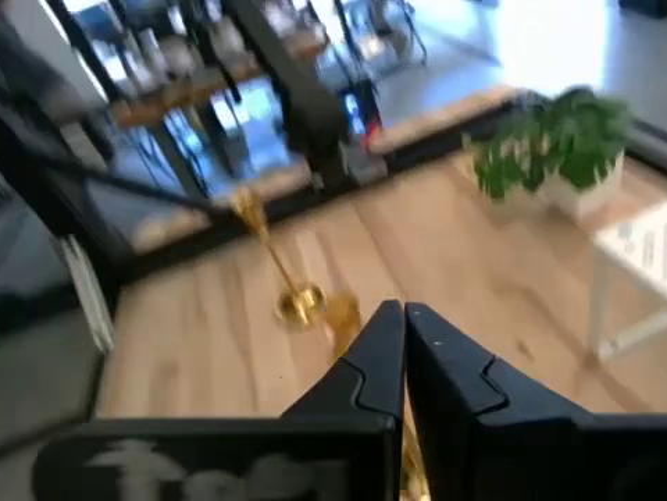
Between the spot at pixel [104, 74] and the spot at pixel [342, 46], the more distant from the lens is the spot at pixel [342, 46].
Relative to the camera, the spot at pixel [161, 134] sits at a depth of 1.6 meters.
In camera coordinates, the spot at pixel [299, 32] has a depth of 1.6 meters.
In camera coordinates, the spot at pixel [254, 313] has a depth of 0.6 meters.
